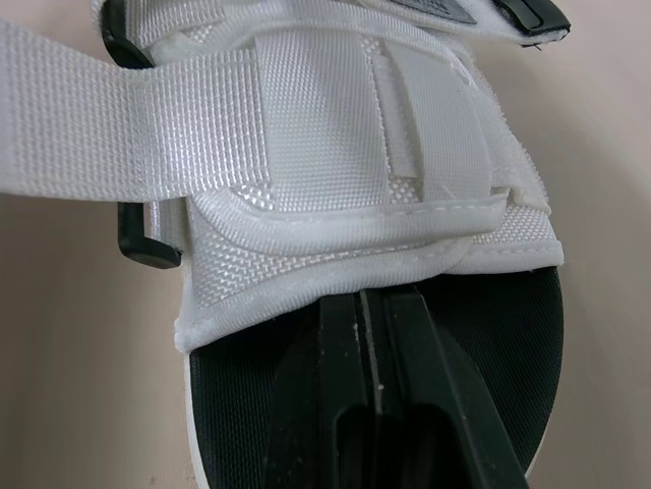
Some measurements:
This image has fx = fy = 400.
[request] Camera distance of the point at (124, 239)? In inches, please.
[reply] 2.5
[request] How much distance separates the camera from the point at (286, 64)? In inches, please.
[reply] 2.8
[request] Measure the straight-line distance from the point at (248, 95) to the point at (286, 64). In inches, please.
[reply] 0.4
